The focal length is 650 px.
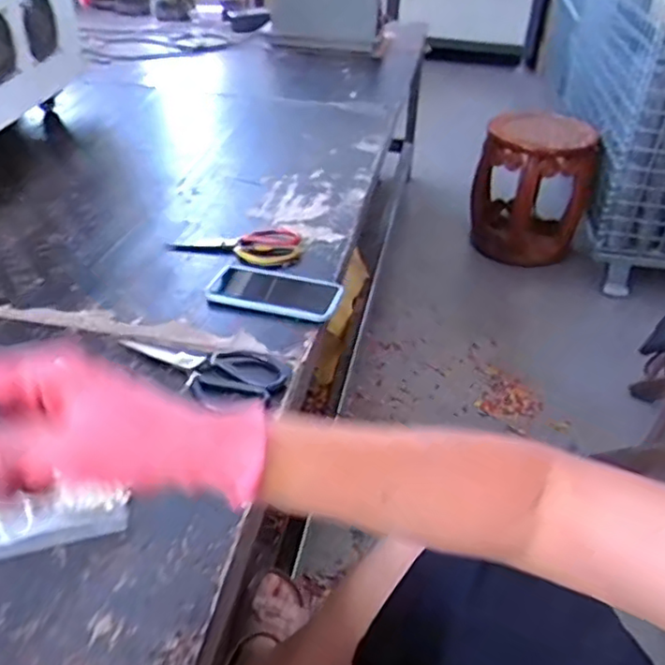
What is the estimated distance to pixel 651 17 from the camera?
1610mm

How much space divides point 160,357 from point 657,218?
1.474 m

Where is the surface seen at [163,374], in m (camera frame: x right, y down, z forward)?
(-0.187, 0.046, 0.722)

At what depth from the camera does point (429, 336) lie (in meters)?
1.621

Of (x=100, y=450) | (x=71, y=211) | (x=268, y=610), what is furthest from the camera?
(x=71, y=211)

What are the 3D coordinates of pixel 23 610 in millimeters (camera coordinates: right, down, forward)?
(-236, 213, 500)

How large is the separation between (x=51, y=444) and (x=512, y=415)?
1.246 metres

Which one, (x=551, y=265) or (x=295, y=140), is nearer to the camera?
(x=295, y=140)

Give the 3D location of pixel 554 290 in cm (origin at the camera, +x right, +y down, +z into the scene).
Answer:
(63.2, -11.8, 185.3)

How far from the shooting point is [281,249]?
3.103 feet

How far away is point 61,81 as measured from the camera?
4.297ft

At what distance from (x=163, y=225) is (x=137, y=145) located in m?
0.378

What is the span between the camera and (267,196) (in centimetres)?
108.7

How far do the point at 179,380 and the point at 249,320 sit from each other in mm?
139

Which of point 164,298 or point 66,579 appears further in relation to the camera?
point 164,298

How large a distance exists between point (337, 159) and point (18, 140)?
0.658 m

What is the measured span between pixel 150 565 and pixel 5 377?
0.278 meters

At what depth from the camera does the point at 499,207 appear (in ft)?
6.899

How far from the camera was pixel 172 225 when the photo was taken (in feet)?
3.436

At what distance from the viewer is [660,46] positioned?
58.38 inches

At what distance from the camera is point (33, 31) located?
1204mm

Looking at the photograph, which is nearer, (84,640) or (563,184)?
(84,640)

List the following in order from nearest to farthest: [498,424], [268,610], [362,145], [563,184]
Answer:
1. [268,610]
2. [362,145]
3. [498,424]
4. [563,184]
